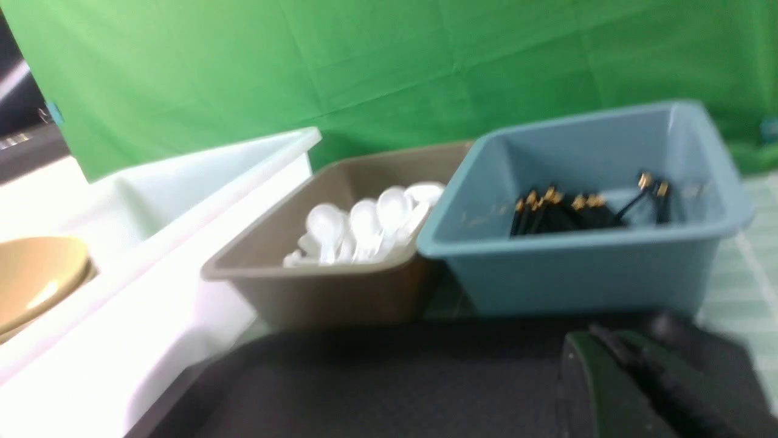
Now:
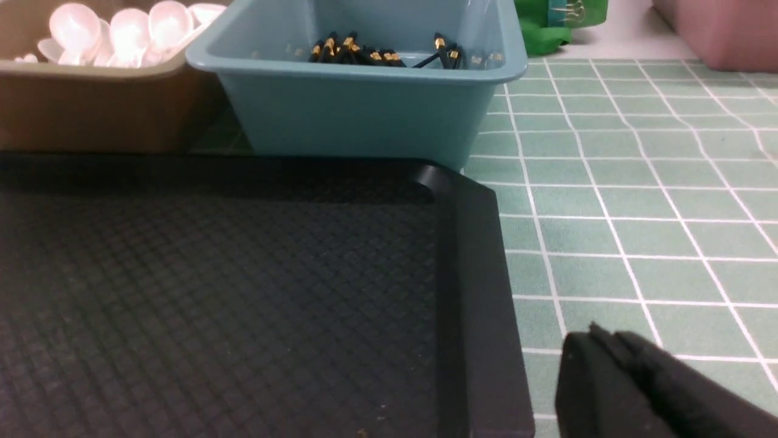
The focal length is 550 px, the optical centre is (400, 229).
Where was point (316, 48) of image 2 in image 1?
[519, 205]
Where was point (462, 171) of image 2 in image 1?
[700, 317]
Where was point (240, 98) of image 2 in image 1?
[467, 273]
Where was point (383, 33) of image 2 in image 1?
[581, 175]
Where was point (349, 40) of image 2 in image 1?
[550, 192]
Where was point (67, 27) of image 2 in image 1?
[319, 224]
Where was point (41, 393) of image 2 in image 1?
out of view
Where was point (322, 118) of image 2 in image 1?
[543, 281]
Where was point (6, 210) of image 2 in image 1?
[287, 384]
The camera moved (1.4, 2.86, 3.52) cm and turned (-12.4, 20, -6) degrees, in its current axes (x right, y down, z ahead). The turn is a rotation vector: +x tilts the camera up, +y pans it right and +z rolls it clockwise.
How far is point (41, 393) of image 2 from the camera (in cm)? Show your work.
Same point in image 1: out of view, so can't triangulate
Depth by eye ~ 26.9 cm
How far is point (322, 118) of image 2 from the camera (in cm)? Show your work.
Same point in image 1: (543, 281)
Lens distortion: small
With the camera's turn undone = (543, 281) rotated by (12.4, -20, 6) degrees = (348, 165)
Shift in y = 165 - 118 = 47 px
Pixels from centre = 165 - 229 = -64 px
Depth = (focal length * move down - pixels from centre * move ahead) / shift = (550 * 2.86 - (-64) * 3.52) / 47 = (1573 - (-225.28)) / 47 = 1798.28 / 47 = 38.3 cm
